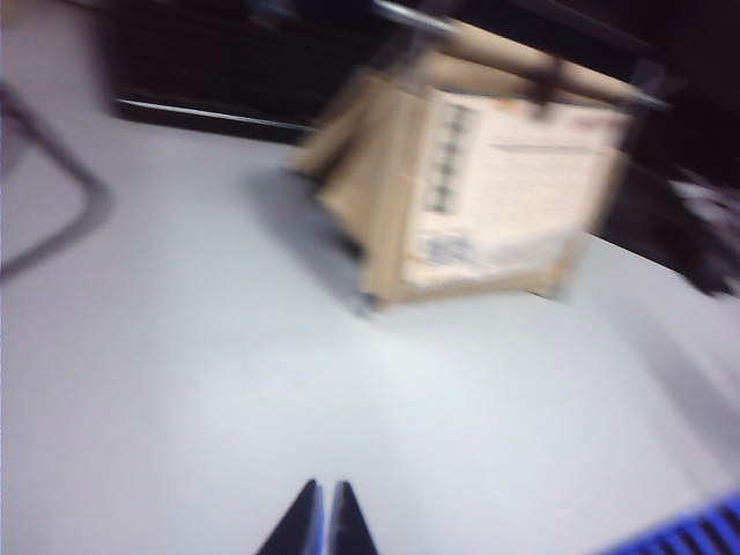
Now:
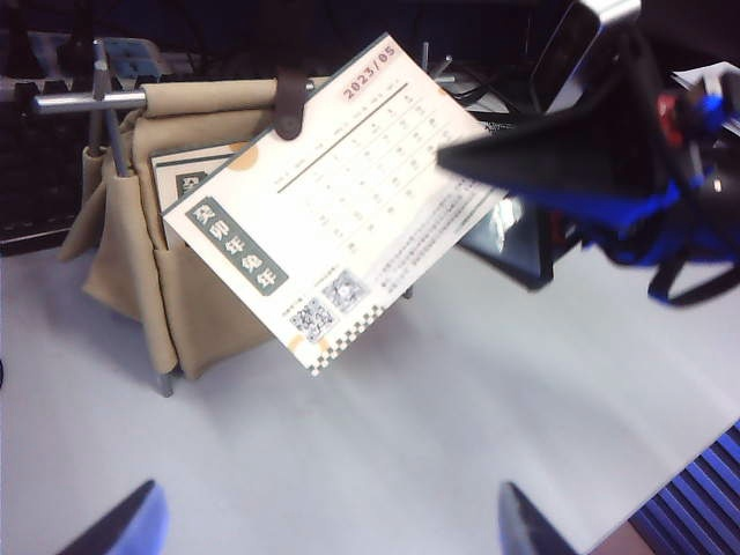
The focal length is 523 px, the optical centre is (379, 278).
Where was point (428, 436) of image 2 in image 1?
[489, 383]
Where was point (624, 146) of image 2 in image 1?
out of view
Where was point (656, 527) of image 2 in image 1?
out of view
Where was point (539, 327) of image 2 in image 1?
[600, 325]
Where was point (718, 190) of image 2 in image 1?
out of view
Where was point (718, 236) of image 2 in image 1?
out of view
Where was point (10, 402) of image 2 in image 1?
[96, 232]
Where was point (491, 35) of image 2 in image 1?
hidden
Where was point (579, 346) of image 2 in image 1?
[638, 352]
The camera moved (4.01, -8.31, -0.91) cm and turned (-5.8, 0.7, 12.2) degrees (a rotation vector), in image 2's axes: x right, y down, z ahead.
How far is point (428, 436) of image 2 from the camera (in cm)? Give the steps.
Same point in image 1: (489, 383)
Lens distortion: small
With the camera's turn undone = (489, 383) rotated by (5.8, -0.7, -12.2) degrees = (495, 305)
Disparity in y = 305 − 436 = -131 px
Pixels from centre = 305 − 278 = 27 px
Depth = (focal length × move down − pixels from centre × move ahead) / disparity = (523 × (-8.31) − 27 × (-0.91)) / (-131) = (-4346.13 − (-24.57)) / (-131) = -4321.56 / (-131) = 33.0 cm
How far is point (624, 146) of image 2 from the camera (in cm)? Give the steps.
Same point in image 1: out of view, so can't triangulate
Depth by eye ≈ 21.8 cm
